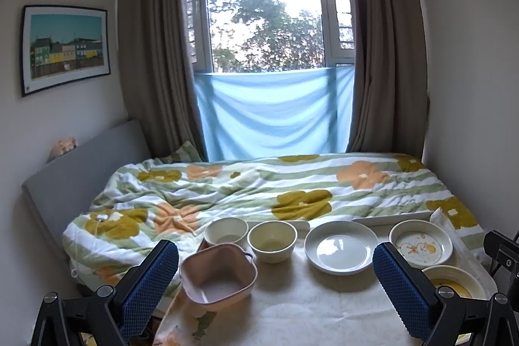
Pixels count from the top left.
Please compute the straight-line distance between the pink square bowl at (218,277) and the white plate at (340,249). 12.8 in.
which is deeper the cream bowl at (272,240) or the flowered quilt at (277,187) The flowered quilt.
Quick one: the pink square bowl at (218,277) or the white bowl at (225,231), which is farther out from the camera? The white bowl.
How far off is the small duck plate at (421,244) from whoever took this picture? 21.3 in.
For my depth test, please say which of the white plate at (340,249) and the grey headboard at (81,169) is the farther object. The grey headboard.
